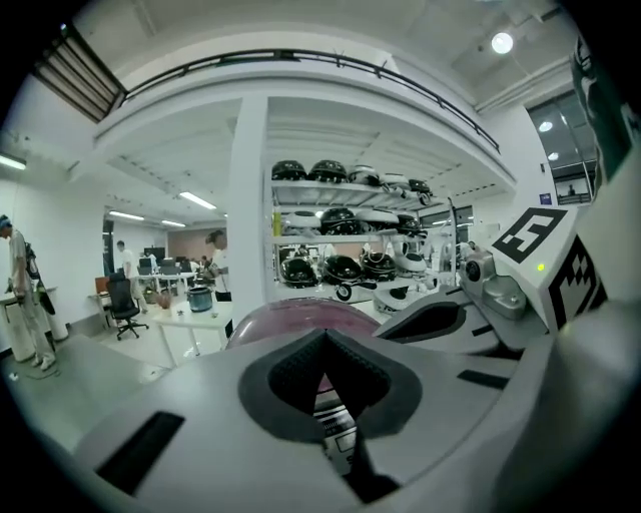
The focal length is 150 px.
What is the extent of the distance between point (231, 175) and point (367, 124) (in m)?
1.419

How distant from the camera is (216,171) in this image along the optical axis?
89.70 inches

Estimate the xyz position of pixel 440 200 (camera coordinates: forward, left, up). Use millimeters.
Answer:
(1346, -1277, 572)

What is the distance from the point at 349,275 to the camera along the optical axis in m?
1.253

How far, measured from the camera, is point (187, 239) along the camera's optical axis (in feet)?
15.790

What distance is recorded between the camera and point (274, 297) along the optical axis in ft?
3.454

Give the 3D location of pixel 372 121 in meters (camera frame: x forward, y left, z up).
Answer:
(1.211, -0.509, 1.348)

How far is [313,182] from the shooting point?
1087 mm

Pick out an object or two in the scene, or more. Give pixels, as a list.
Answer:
- lid [289,318]

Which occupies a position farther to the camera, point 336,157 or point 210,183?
point 210,183

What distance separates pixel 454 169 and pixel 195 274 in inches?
286.10

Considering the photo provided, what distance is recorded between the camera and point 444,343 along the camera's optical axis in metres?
0.082

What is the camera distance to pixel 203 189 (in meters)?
2.863

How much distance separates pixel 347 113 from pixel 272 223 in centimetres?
126.1

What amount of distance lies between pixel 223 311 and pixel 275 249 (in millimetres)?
840

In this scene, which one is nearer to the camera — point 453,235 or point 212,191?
point 453,235

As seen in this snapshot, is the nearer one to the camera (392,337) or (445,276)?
(392,337)

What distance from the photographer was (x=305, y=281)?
122.0 centimetres
